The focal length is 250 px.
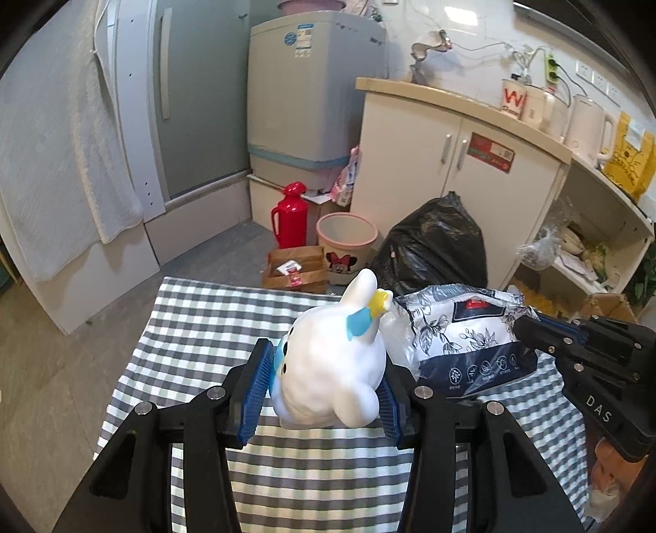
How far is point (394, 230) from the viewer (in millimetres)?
819

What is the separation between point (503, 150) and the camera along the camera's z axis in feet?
1.70

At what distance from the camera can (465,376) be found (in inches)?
5.00

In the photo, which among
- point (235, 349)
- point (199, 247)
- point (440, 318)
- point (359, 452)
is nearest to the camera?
point (440, 318)

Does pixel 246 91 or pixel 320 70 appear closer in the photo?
pixel 320 70

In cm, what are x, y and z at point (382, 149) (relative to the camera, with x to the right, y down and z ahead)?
(22.9, -46.8, 79.5)

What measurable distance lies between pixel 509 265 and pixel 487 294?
75.7cm

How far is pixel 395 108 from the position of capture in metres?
0.67

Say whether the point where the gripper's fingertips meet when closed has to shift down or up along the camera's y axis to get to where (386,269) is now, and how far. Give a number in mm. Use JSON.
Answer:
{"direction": "up", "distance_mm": 73}

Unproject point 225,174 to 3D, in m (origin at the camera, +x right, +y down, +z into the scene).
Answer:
(-0.461, -0.535, 1.125)

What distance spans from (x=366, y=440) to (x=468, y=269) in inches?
26.23

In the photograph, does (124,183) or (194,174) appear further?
(194,174)

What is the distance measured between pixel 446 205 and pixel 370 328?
2.460ft

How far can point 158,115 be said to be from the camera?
0.69 meters

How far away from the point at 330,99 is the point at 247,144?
522 millimetres

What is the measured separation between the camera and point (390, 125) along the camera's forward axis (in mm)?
721

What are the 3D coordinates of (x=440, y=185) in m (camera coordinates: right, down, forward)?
(0.406, -0.317, 0.729)

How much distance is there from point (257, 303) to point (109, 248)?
3.090 ft

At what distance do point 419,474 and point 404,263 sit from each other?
768 millimetres

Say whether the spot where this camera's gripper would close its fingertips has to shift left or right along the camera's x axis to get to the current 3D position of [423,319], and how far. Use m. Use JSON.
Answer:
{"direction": "right", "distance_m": 0.063}

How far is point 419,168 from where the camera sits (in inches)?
29.27

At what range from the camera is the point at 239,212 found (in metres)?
1.31

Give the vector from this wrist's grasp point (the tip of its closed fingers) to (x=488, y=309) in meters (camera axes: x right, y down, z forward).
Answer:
(0.119, -0.015, 0.015)

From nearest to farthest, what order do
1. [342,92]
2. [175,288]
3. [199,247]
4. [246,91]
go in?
[175,288]
[342,92]
[246,91]
[199,247]

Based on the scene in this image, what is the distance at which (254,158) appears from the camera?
110.0 centimetres

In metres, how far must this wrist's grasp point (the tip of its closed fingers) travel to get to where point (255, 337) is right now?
0.15

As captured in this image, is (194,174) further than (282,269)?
Yes
